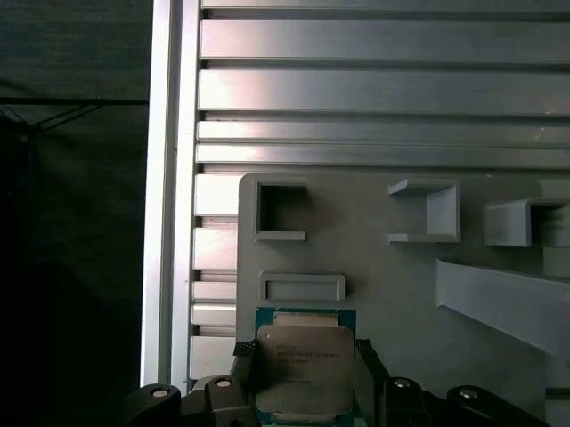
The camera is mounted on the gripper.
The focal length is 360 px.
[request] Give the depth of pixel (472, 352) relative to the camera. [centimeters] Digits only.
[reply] 24.7
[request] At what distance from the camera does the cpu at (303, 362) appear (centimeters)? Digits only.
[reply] 15.2
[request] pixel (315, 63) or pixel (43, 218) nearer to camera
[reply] pixel (315, 63)
